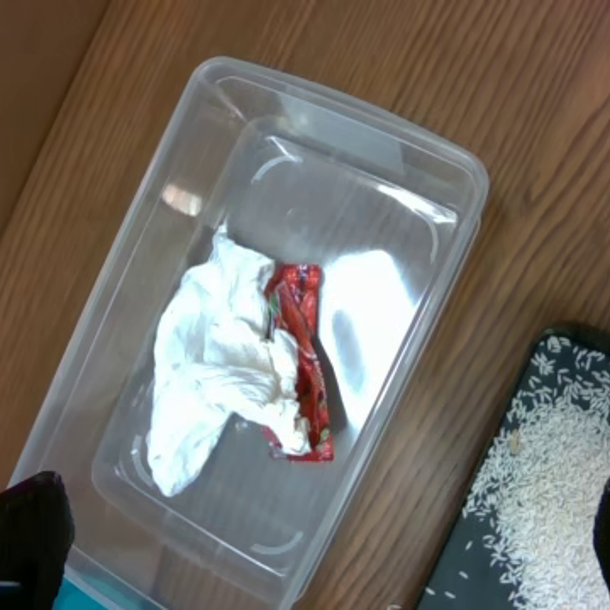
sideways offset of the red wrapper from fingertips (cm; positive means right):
-2.9
